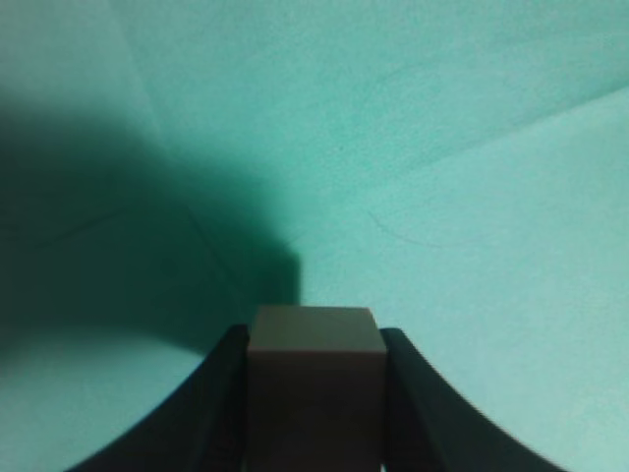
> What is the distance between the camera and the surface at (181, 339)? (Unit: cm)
About 14.8 centimetres
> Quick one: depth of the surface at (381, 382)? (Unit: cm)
About 10.2 centimetres
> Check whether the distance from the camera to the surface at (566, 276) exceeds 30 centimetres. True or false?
False
